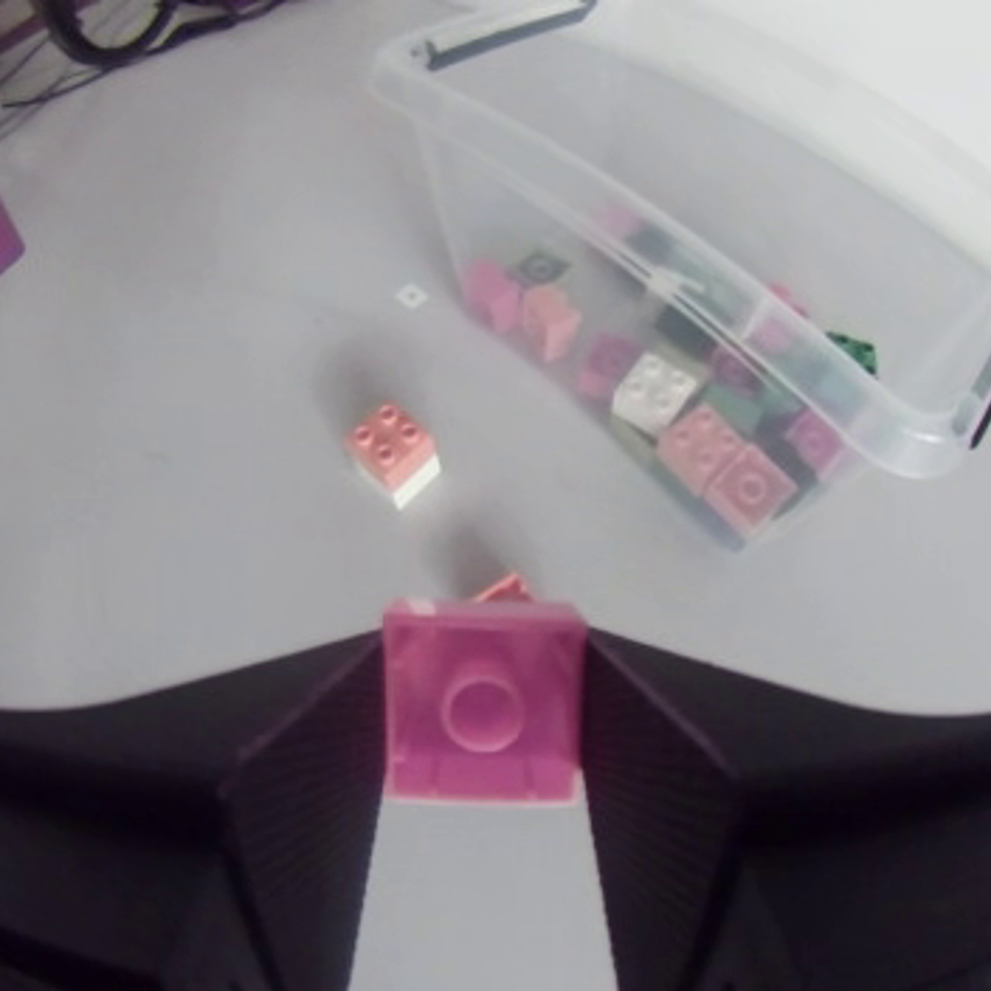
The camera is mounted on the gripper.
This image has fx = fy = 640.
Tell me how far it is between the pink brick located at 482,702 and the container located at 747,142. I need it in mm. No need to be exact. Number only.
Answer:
333
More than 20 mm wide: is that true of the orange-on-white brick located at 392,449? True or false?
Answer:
True.
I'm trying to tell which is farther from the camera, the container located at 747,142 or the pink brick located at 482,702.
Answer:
container
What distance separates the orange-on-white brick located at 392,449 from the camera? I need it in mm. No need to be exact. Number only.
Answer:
306
